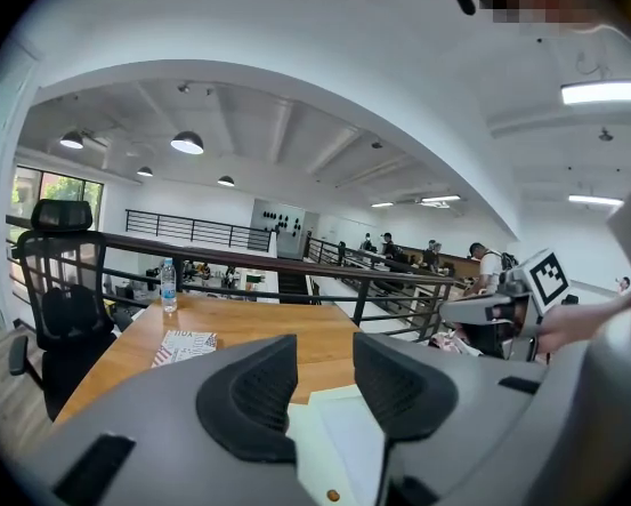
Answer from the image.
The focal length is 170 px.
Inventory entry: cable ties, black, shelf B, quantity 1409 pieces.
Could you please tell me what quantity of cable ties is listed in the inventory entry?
1409 pieces
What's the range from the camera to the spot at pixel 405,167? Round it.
About 4.0 m from the camera.
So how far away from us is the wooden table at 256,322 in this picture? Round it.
0.7 m from the camera.
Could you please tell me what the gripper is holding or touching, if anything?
The gripper appears to have a pale, flat, paper-like item between or just beneath its black fingers.
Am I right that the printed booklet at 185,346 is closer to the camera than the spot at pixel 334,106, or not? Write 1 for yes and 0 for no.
1
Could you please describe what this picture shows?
A wide-angle view from a gripper shows a wooden table beside a dark railing in a bright, white-walled indoor space, with an office chair on the left and several people in the background.
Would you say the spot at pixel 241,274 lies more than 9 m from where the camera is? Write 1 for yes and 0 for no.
0
